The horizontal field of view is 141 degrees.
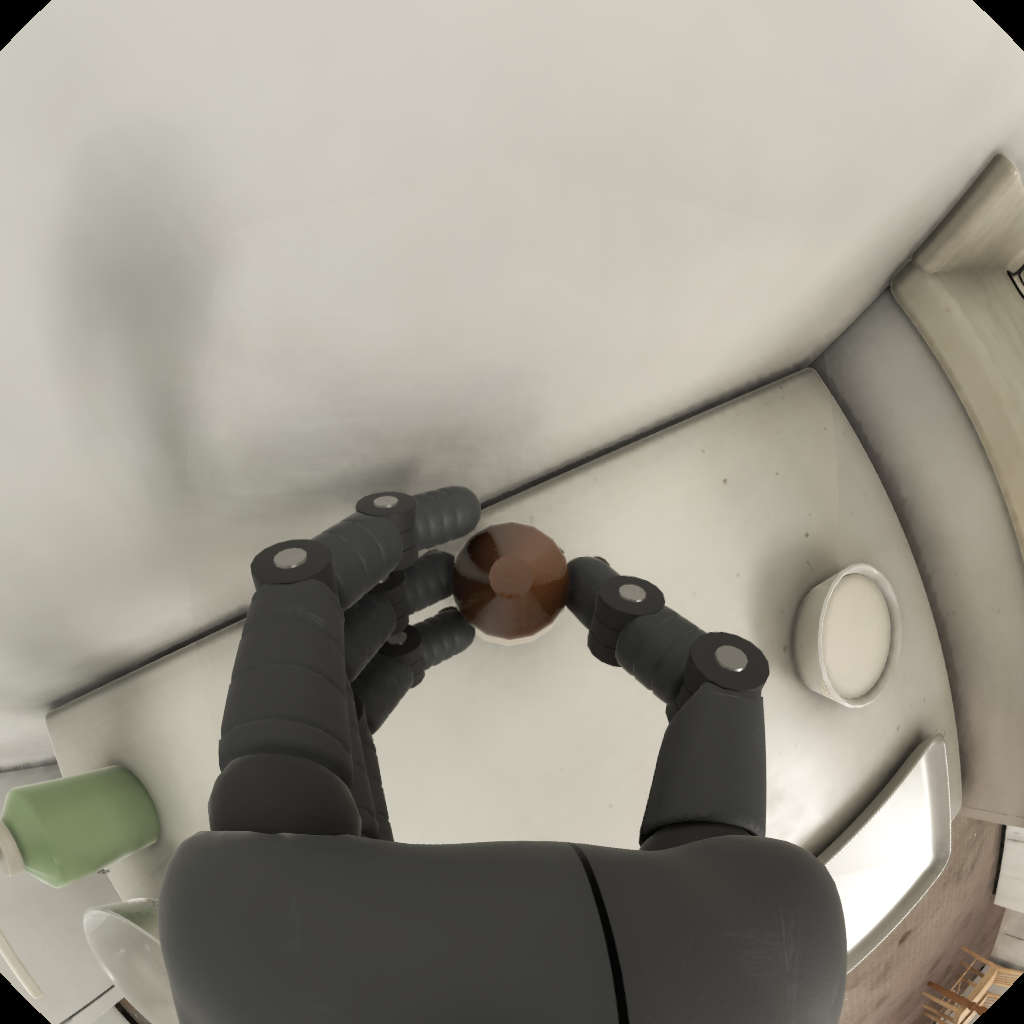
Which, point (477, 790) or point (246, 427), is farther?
point (477, 790)

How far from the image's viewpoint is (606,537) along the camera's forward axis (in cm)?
21.0

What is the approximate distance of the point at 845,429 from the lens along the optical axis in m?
0.24

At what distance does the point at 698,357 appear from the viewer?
16.6 cm

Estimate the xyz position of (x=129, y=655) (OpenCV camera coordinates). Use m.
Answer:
(-0.228, 0.086, 0.162)

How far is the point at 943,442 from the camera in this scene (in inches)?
6.99

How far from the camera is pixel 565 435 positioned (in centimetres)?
18.6

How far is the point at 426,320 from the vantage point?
8.1cm

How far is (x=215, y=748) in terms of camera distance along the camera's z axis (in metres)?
0.17

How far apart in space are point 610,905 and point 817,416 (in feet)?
1.07

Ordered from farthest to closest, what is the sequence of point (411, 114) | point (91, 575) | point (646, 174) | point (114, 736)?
point (114, 736) → point (91, 575) → point (646, 174) → point (411, 114)

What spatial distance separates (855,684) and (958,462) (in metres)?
0.18

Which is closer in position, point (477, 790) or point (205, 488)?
point (205, 488)

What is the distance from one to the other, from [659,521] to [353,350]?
0.18 m

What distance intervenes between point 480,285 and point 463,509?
0.06 metres

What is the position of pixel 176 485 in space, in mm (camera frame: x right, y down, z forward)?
(-86, -7, 82)

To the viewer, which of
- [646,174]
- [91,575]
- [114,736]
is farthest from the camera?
[114,736]

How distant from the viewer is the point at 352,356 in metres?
0.08

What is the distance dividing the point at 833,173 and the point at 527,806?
11.15 inches

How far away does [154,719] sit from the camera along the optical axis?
0.16m

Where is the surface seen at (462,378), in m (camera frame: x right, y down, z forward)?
(-0.013, -0.036, 0.108)

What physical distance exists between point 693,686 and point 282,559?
0.302ft
